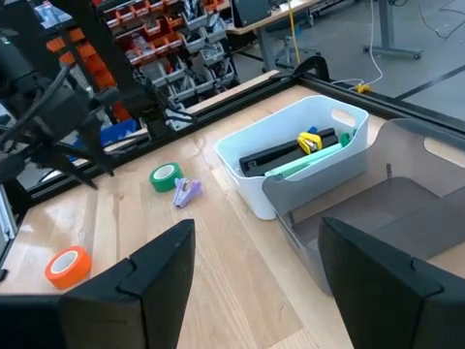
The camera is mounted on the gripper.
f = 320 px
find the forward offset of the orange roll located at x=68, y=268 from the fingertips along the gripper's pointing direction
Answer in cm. Roughly 28.6 centimeters
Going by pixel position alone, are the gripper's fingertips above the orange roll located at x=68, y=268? Yep
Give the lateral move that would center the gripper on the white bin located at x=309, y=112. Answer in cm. 12.6 centimeters to the right
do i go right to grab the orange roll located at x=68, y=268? Nope
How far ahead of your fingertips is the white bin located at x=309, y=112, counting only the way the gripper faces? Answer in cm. Roughly 42.5 centimeters
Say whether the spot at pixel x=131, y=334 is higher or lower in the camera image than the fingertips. Lower
